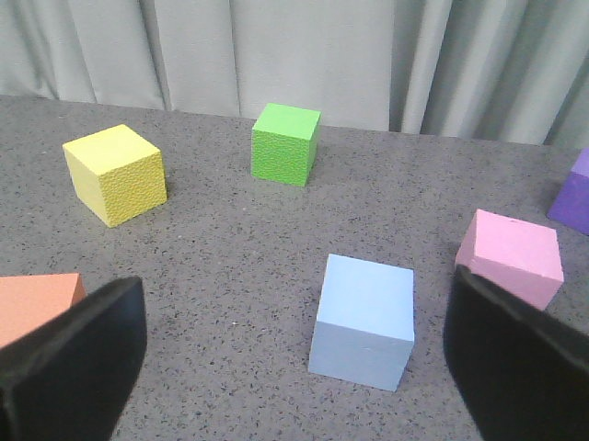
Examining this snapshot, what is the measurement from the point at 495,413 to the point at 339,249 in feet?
1.093

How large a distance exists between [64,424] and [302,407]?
254 mm

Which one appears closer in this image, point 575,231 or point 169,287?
point 169,287

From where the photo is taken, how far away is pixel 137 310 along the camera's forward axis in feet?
0.311

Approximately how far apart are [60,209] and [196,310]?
181 mm

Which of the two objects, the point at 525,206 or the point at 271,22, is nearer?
the point at 525,206

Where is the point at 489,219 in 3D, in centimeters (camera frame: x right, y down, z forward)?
(15.8, 1.6, 37.0)

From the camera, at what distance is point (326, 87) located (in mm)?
563

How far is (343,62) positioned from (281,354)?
355mm

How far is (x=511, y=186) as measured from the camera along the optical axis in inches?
20.22

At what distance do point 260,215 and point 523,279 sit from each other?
0.233 m

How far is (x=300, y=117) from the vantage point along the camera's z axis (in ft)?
1.567

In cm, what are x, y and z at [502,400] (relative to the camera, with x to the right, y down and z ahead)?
(3.7, 3.5, 8.0)

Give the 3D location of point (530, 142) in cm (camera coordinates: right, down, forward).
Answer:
(31.0, -7.6, 60.0)

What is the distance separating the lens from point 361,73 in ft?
1.797

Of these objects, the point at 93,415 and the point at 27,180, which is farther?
the point at 27,180

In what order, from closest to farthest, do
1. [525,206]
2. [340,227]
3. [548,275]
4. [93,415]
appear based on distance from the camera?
[93,415], [548,275], [340,227], [525,206]

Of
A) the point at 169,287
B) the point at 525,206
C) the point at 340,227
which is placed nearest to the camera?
the point at 169,287

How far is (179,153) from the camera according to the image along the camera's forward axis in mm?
515

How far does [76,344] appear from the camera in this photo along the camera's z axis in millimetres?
73

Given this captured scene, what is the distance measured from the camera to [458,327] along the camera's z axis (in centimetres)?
9.5

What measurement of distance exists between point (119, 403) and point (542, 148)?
2.040 feet

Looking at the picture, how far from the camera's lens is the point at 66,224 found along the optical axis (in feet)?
1.353
